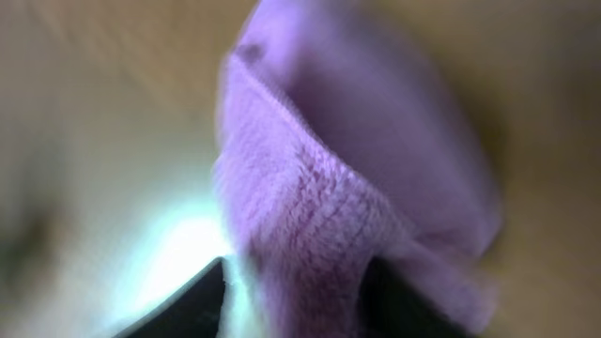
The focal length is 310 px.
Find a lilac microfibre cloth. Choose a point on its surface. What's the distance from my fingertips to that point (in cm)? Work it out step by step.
Where the fingertips would meet: pixel (297, 279), depth ≈ 9.5 cm
Lilac microfibre cloth: pixel (324, 75), depth ≈ 23.6 cm
Forward = object depth − fingertip depth = 23.6 − 9.5 = 14.1 cm
Right of the fingertips ≈ 2.1 cm
Down from the fingertips ≈ -10.6 cm
Distance = √(forward² + right² + down²) = √(14.1² + 2.1² + (-10.6)²) = 17.8 cm
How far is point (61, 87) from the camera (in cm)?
29.7
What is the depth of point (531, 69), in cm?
22.9
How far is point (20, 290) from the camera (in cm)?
29.9
